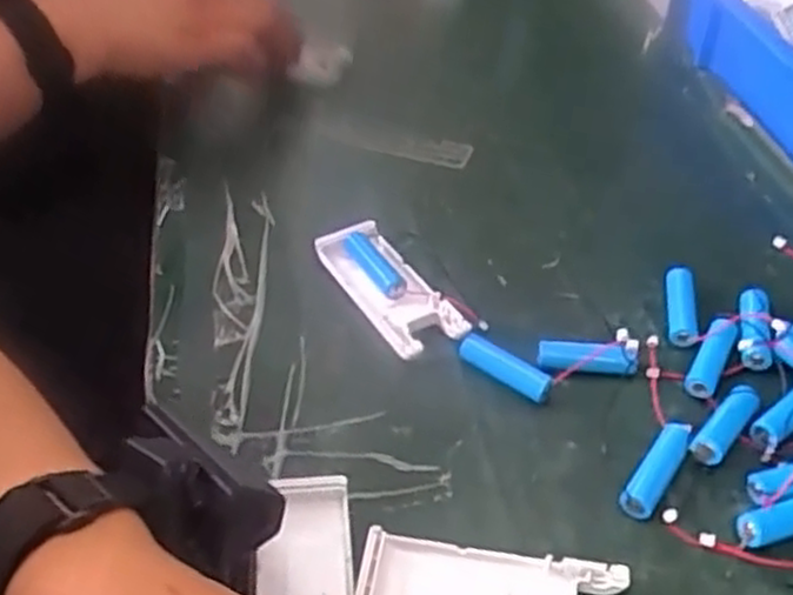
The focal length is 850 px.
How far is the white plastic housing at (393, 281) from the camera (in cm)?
47.3
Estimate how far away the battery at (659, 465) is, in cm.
38.3
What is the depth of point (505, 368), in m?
0.425
